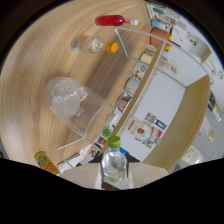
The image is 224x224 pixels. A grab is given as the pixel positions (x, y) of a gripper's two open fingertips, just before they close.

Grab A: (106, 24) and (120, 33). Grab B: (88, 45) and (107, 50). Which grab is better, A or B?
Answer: B

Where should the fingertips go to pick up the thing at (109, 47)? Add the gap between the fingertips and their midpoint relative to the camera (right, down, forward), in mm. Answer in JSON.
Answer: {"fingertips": [[95, 61], [108, 32]], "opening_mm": 66, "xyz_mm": [-18, -119, 122]}

